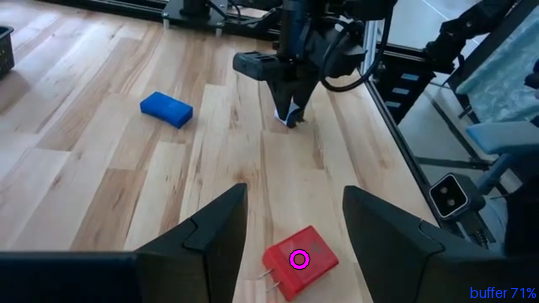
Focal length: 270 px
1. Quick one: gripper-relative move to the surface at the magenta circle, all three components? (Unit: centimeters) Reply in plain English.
Move 1.5 cm to the right, 11.8 cm down and 10.2 cm forward.
